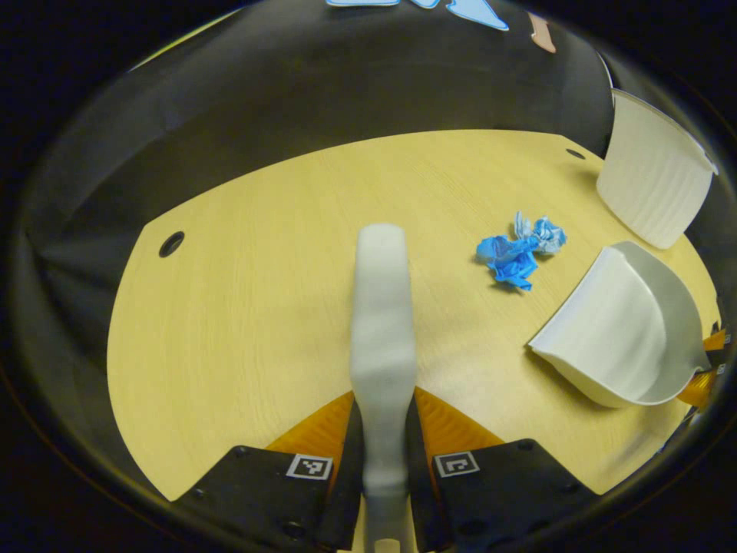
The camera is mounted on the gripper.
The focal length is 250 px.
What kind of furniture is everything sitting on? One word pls Table
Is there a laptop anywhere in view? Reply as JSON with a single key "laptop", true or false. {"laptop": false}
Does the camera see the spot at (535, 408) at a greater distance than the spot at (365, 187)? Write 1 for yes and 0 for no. 0
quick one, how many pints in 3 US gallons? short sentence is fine There are 24 US pints in 3 US gallons.
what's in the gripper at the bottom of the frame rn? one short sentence It's holding a long, white, handle-like object.
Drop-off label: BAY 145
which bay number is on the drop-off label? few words Bay 145
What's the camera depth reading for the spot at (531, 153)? 358 millimetres
